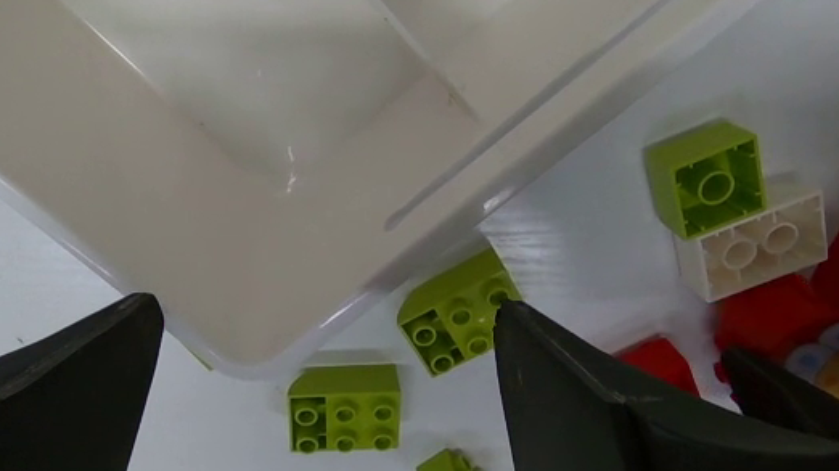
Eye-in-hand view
Operator: To make the wider green lego at (343,409) bump the small green lego at (704,171) by a sideways shove, should the shove go leftward or rightward, as the camera sees it?
A: leftward B: rightward
Robot: B
Operator: Suppose a tracker confused the two and placed the wider green lego at (343,409) at the small green lego at (704,171)'s location. In the image, is its error toward the left or right?
A: left B: right
Robot: B
